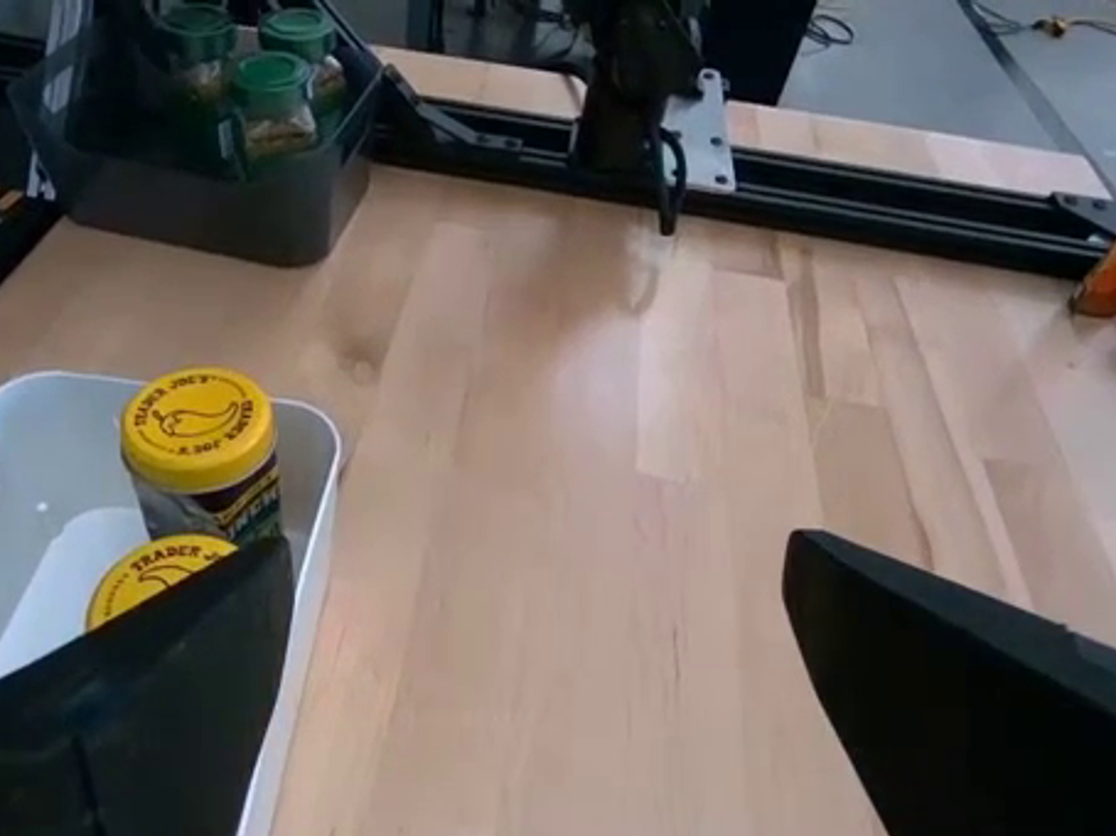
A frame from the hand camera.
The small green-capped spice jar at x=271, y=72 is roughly 3.8 cm across.
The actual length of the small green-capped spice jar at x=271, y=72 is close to 5.8 cm.
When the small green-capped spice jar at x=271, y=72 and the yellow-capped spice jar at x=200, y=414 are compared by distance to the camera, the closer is the yellow-capped spice jar.
